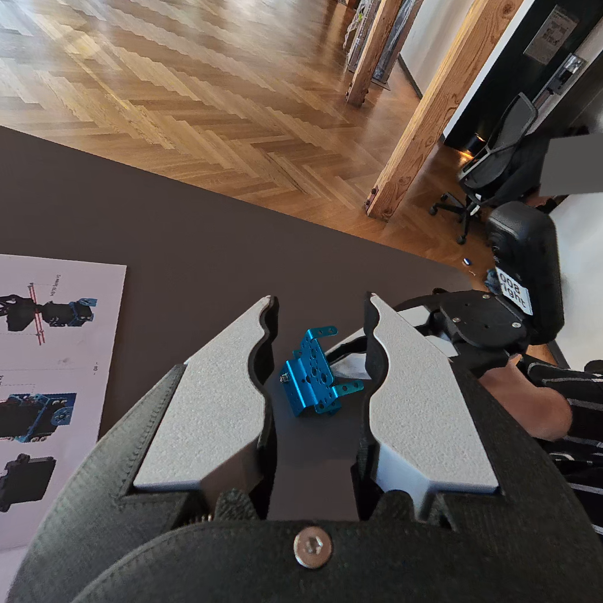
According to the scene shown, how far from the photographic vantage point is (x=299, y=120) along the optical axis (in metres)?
3.281

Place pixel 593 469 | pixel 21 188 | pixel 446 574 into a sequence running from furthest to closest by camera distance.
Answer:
pixel 21 188 > pixel 593 469 > pixel 446 574

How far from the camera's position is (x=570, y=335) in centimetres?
221.4

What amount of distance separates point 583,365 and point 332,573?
9.372 ft

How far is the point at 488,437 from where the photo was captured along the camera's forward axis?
6.6cm

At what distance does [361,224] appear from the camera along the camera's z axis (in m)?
2.483

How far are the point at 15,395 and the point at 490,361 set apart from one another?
32.0cm

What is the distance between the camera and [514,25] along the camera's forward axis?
11.628 feet

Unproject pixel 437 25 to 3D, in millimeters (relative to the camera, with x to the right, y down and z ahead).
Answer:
(2114, -4148, 5038)

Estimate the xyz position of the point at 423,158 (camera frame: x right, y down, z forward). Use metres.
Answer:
(0.863, -0.978, 2.227)

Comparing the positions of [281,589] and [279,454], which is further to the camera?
[279,454]

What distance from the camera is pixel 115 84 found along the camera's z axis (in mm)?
2575

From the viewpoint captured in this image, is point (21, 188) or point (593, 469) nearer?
point (593, 469)

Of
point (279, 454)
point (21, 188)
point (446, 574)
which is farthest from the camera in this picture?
point (21, 188)

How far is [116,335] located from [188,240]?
12.8 centimetres

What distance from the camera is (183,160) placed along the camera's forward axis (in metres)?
2.256

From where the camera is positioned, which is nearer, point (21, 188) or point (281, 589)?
point (281, 589)

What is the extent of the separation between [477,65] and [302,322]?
88.35 inches

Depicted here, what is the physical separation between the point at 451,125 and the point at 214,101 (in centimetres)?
319.6

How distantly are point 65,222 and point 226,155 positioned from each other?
2.385 metres

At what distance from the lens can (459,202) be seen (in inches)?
124.92

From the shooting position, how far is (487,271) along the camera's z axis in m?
2.585

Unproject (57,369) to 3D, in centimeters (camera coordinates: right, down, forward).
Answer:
(-16.9, 4.9, 23.2)
